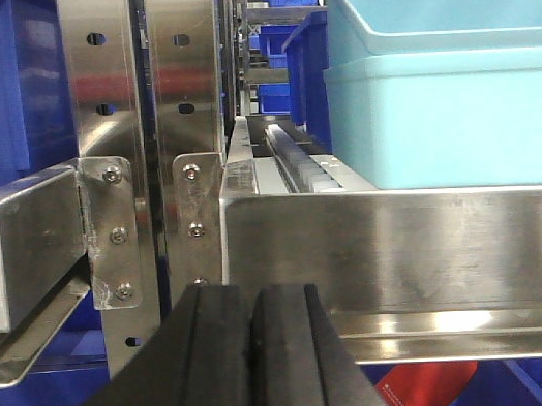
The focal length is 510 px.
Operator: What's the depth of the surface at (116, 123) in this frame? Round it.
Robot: 14 in from the camera.
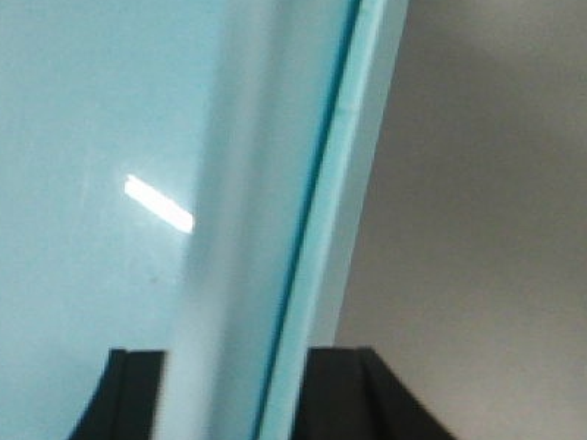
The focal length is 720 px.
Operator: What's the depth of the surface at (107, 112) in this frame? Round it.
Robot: 8 in from the camera.
